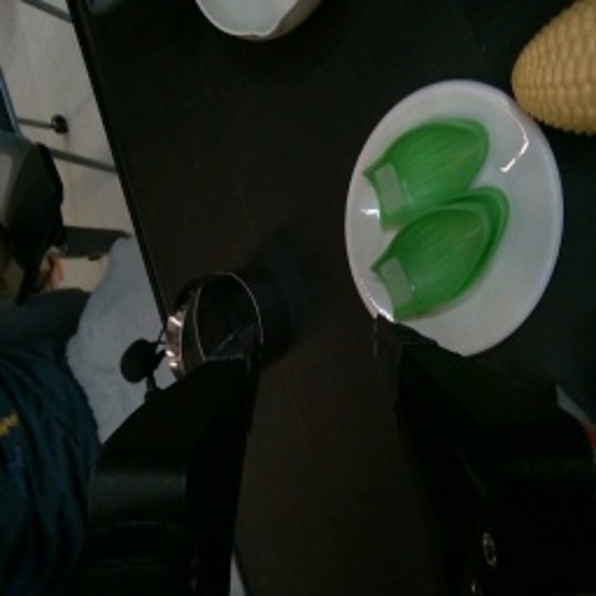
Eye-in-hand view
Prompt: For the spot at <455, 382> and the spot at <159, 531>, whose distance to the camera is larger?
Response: The spot at <455, 382> is more distant.

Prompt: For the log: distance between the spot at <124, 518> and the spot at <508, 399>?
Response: Roughly 8.4 centimetres in a straight line.

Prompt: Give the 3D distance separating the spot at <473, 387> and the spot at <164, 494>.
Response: Around 7.2 centimetres.

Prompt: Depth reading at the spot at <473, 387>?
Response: The camera is 8.8 centimetres from the spot at <473, 387>.

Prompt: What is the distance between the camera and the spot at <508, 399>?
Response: Around 8.3 centimetres.

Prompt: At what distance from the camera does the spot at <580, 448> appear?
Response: That's 7.2 centimetres.

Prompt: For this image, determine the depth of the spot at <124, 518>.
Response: Maybe 7.1 centimetres.

